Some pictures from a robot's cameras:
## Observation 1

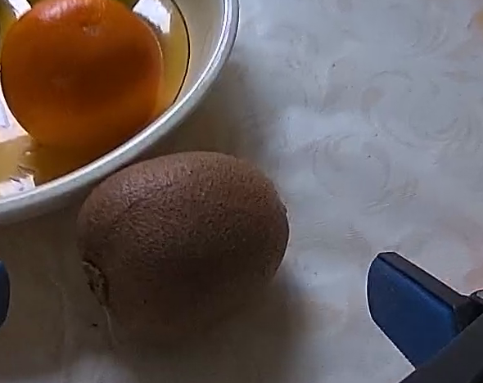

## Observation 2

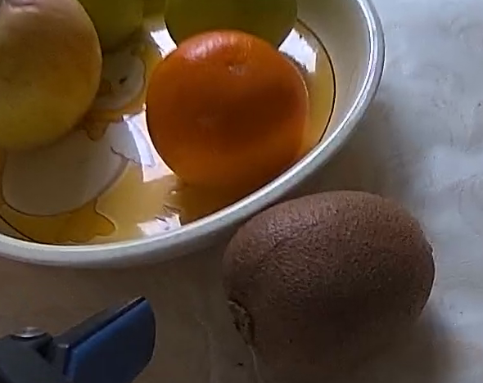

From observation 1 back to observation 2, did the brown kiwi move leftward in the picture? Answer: no
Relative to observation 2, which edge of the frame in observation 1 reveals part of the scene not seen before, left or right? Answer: right
